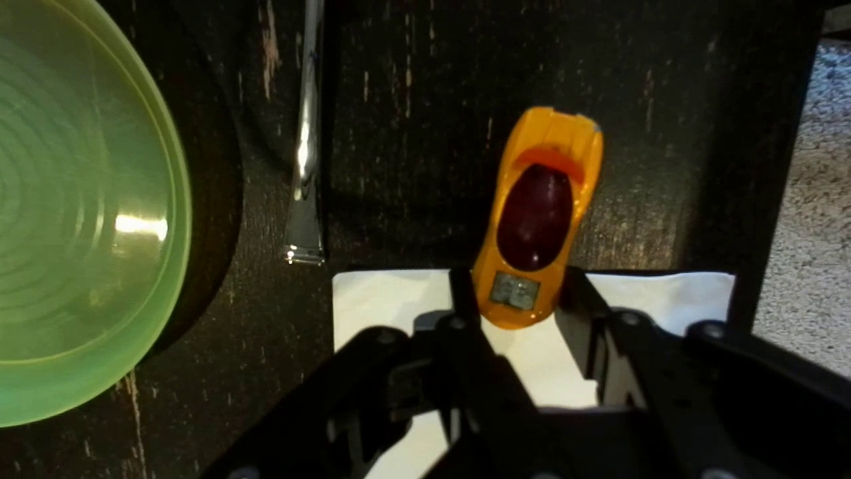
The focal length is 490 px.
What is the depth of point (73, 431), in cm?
21.2
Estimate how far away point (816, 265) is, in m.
0.645
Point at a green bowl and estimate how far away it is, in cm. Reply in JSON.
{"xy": [96, 205], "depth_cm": 18.6}
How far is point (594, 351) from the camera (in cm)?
13.6
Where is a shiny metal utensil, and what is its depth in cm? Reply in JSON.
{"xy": [302, 237], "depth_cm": 19.0}
